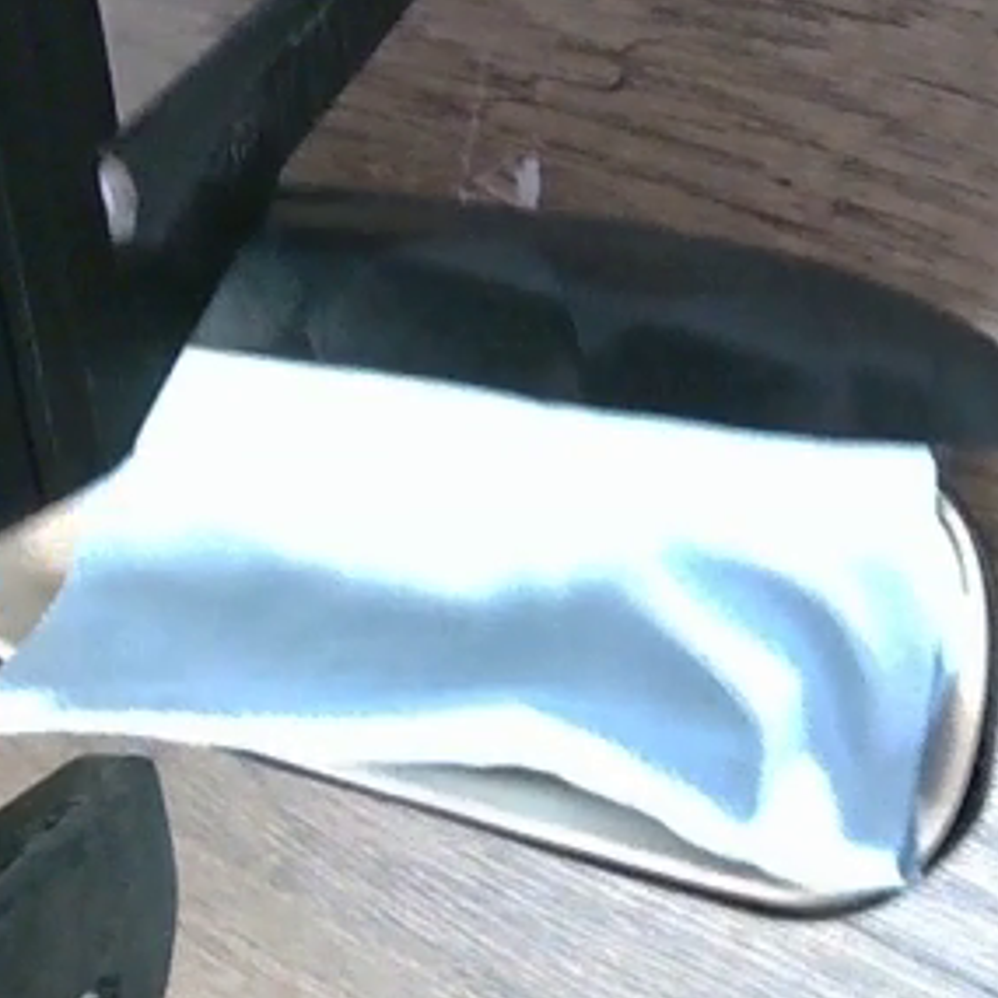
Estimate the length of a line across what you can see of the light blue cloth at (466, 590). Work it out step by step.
Real size: about 12.1 cm
Edge pixels: (84, 517), (944, 683)
Size in the image = sqrt((944 - 84)^2 + (683 - 517)^2) = 876 px
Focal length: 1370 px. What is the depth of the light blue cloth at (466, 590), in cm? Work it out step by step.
Distance = focal length * real size / size in the image = 1370 * 12.1 / 876 = 18.9 cm
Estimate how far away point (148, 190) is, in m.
0.112
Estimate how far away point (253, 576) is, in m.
0.189
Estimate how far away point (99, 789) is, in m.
0.090
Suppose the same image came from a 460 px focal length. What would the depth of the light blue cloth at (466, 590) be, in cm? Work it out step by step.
Distance = focal length * real size / size in the image = 460 * 12.1 / 876 = 6.4 cm
